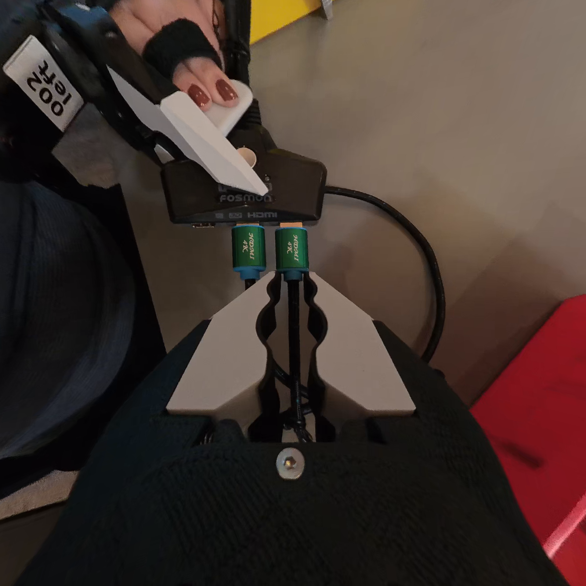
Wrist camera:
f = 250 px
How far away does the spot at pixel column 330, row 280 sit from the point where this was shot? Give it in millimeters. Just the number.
218

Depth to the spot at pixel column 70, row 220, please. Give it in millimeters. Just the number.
280

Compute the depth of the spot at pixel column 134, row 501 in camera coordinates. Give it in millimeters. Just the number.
45

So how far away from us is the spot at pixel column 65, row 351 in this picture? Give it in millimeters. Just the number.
255

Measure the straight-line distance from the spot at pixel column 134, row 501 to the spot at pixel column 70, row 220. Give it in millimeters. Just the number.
347

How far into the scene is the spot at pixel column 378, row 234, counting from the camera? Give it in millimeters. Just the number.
221

